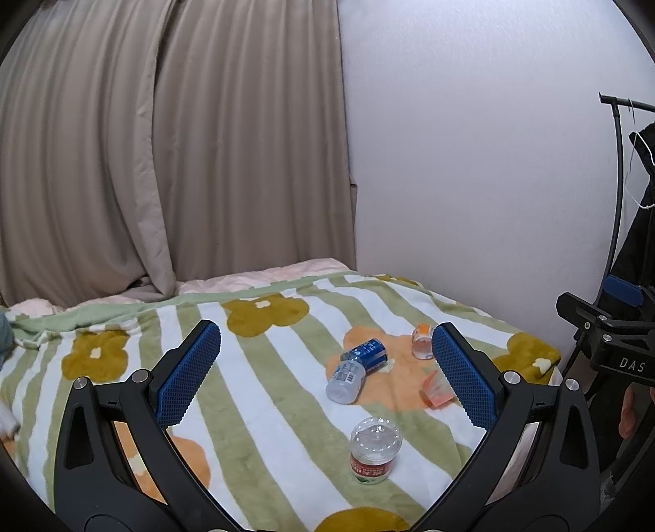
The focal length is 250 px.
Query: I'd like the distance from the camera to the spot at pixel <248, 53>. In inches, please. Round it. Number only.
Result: 33
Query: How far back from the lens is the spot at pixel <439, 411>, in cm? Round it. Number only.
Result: 37
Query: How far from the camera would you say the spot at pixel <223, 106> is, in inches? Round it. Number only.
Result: 35
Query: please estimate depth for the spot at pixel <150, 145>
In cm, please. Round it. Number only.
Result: 67
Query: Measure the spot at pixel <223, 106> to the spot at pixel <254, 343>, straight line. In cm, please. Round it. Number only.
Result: 97
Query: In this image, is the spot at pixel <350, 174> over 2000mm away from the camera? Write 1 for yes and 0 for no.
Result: 0
